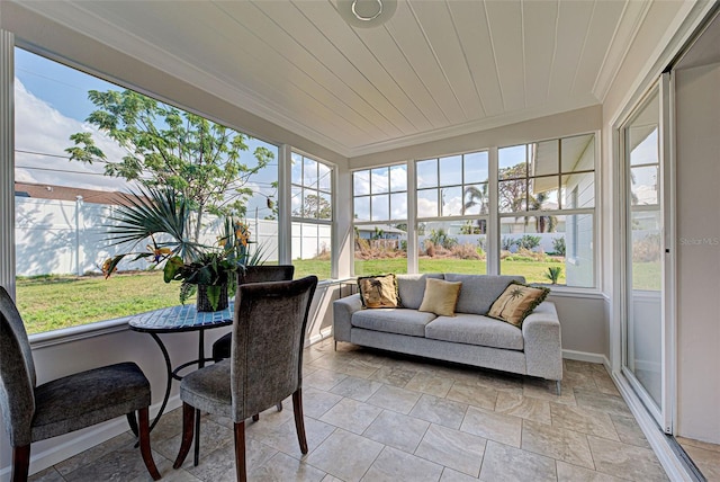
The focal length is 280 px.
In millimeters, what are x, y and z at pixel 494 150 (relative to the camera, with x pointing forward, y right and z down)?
(3359, 1588, -1069)

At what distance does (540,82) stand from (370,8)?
1773 millimetres

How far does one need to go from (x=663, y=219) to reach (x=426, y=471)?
1.96 m

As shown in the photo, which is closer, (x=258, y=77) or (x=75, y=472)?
(x=75, y=472)

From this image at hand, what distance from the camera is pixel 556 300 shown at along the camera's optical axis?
9.87ft

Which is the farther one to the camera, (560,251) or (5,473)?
(560,251)

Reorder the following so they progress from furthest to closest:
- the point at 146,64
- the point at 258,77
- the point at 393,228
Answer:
the point at 393,228 > the point at 258,77 > the point at 146,64

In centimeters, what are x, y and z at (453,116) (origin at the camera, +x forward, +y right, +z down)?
(318, 105, -139)

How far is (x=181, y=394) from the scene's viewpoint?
155 cm

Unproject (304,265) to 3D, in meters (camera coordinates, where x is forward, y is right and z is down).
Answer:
(3.57, -0.70, 0.30)

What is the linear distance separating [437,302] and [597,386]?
57.5 inches

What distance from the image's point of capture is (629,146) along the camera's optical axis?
2299mm

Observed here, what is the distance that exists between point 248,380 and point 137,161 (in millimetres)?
1800

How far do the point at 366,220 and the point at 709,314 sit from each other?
3359 mm

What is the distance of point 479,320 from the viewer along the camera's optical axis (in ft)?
9.10

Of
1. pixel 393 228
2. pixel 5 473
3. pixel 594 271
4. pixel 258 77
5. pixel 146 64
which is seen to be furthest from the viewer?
pixel 393 228

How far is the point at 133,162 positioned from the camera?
6.77 feet

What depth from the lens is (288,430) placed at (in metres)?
1.90

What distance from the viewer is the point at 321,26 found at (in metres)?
1.84

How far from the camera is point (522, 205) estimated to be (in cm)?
325

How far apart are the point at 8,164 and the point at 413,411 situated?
9.37ft

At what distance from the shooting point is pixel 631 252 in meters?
2.25

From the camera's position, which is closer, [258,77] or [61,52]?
[61,52]
